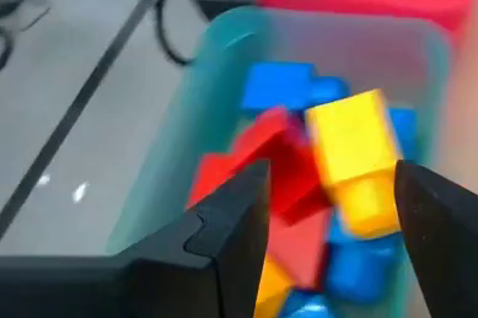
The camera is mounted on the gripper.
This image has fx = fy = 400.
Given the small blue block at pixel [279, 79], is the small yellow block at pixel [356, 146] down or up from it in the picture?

Down.

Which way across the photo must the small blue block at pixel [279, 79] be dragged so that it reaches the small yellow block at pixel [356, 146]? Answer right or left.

Right.

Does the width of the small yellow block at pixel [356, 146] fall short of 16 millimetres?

No.

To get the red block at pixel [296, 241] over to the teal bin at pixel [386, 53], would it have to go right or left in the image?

Right.

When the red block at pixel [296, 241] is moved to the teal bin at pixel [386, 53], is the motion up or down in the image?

Up.

